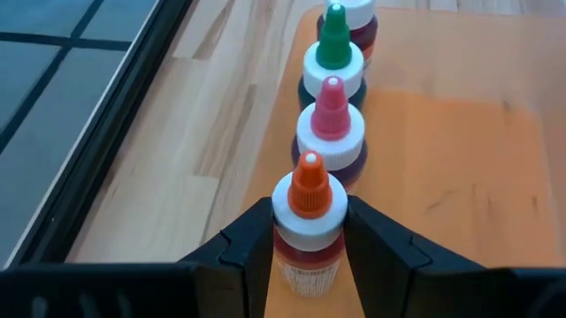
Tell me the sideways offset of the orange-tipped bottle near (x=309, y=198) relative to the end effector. left by 0.2cm
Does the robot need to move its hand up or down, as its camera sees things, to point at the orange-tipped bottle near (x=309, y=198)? up
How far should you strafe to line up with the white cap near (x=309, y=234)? left by 0.2cm
